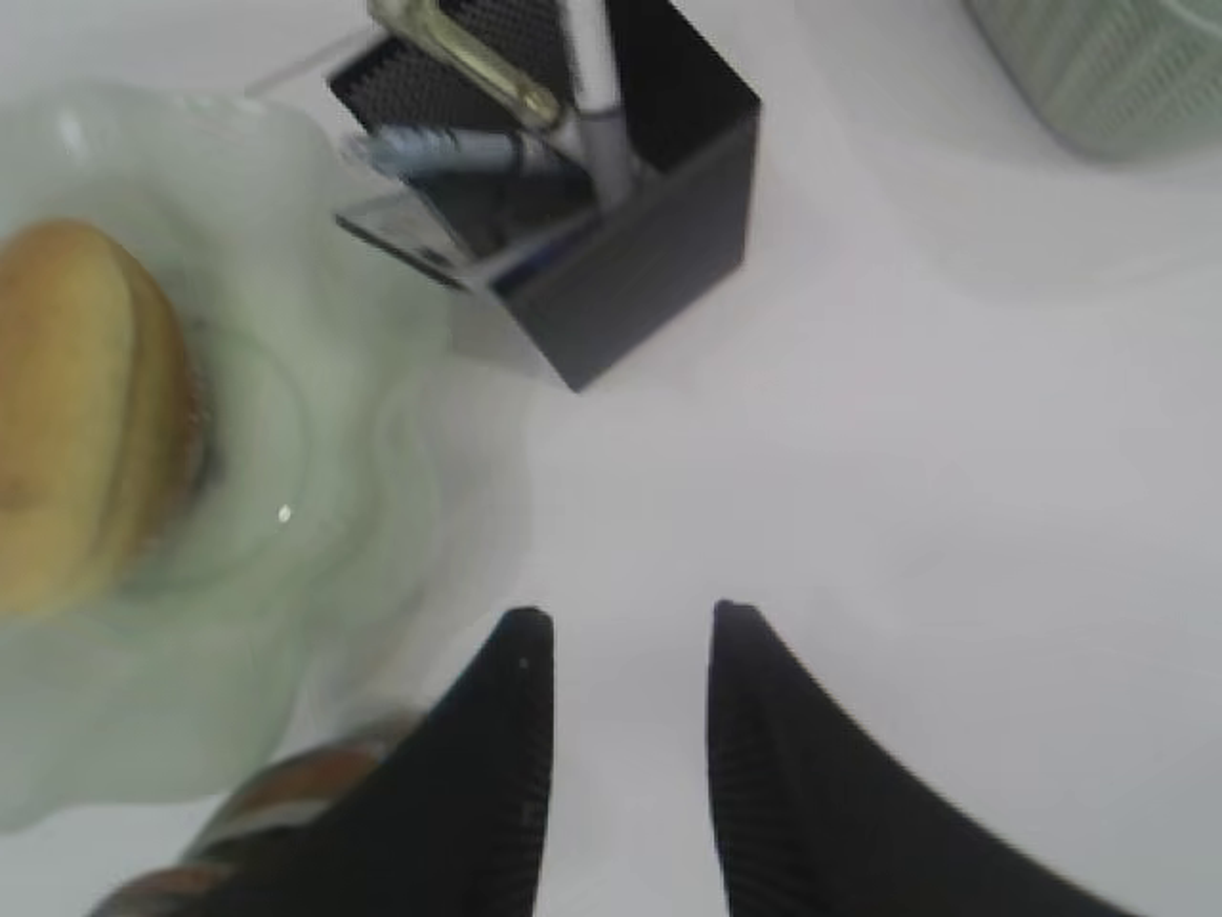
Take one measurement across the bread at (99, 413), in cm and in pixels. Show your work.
Real span ≈ 10.5 cm
Endpoints: (99, 230), (99, 593)
Apparent span = 593 − 230 = 363 px
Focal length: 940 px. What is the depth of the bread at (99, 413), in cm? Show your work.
Distance = focal length × real span / apparent span = 940 × 10.5 / 363 = 27.2 cm
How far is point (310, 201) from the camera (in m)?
0.282
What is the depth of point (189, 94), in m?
0.279
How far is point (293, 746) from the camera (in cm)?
29.7
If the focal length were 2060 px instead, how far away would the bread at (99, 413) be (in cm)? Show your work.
Distance = focal length × real span / apparent span = 2060 × 10.5 / 363 = 59.6 cm
